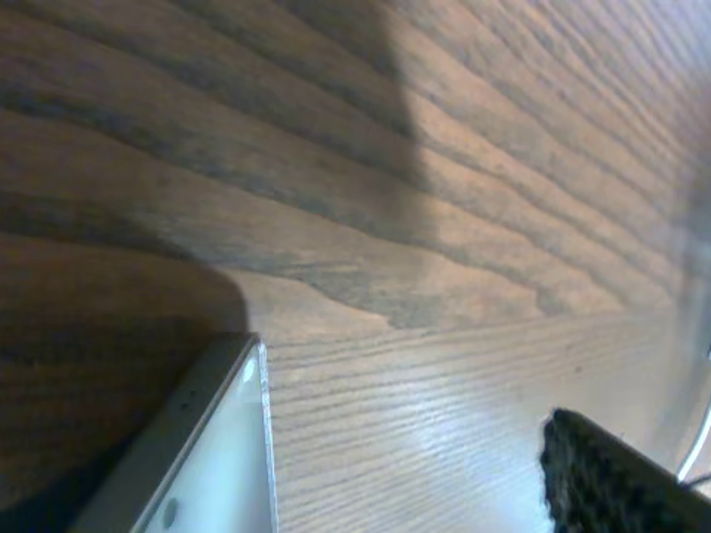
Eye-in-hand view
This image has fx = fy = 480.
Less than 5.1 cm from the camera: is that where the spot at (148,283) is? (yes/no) no
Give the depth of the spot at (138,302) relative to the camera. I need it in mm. Maybe 83 mm.
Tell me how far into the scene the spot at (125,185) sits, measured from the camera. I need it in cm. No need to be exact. About 8 cm.
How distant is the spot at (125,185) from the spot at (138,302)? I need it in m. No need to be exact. Best guess: 0.02 m.
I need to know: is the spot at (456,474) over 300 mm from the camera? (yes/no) no
